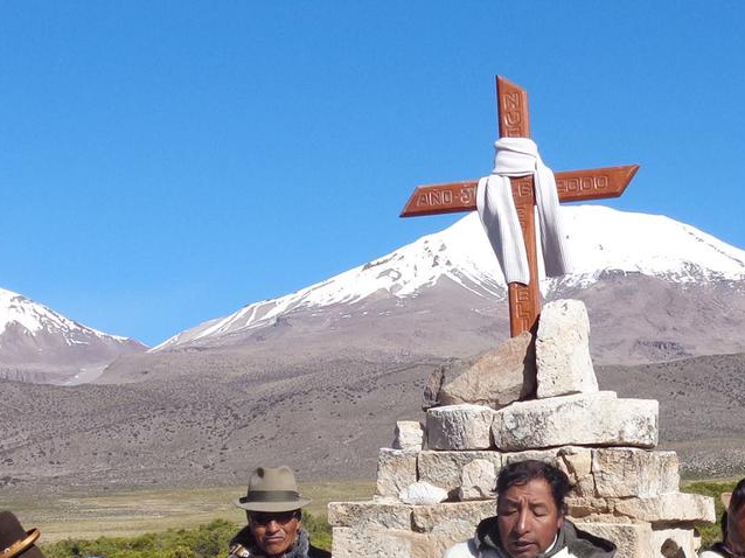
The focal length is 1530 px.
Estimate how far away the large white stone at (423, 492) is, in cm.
993.8
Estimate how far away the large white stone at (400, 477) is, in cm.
1019.5
